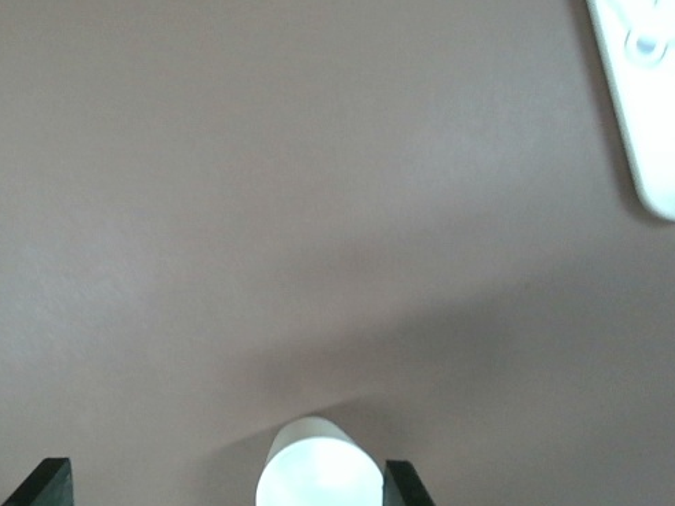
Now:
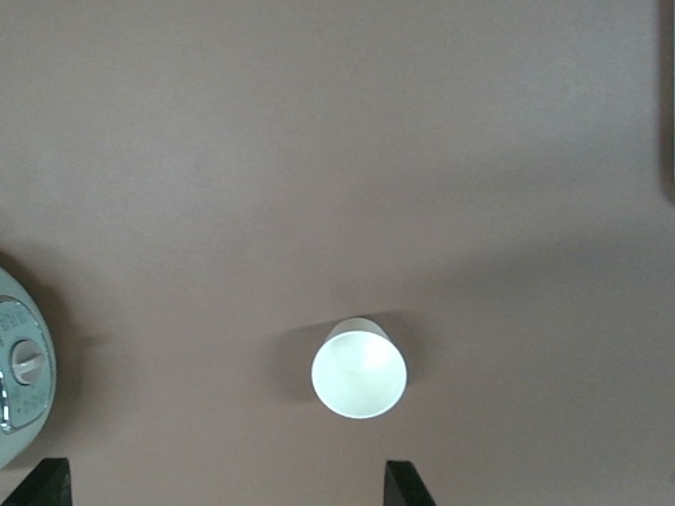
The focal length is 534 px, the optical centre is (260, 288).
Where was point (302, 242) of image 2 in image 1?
[217, 328]
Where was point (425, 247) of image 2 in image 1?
[374, 312]
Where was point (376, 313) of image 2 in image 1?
[328, 406]
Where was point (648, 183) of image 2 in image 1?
[609, 199]
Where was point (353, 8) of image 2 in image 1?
[237, 40]
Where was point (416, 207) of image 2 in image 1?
[353, 264]
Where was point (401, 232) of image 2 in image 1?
[340, 298]
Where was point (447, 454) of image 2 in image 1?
out of view
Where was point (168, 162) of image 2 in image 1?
[27, 250]
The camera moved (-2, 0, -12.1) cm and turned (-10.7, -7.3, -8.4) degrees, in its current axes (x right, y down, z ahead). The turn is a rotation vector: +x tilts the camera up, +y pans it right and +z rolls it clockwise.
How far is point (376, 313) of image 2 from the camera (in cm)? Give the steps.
In image 1: (328, 406)
Lens distortion: small
With the camera's turn undone = (328, 406) rotated by (10.7, 7.3, 8.4) degrees = (385, 320)
Disparity in x = 385 - 376 = 9 px, too small to triangulate
Depth: about 51.4 cm
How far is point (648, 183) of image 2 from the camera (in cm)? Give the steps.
In image 1: (609, 199)
Lens distortion: small
With the camera's turn undone = (609, 199) rotated by (10.7, 7.3, 8.4) degrees = (753, 144)
Disparity in x = 753 - 648 = 105 px
Pixels from centre = 753 - 260 = 493 px
Depth = (focal length * move right - pixels from centre * move ahead) / disparity = (534 * (-2) - 493 * (-12.1)) / 105 = (-1068 - (-5965.3)) / 105 = 4897.3 / 105 = 46.6 cm
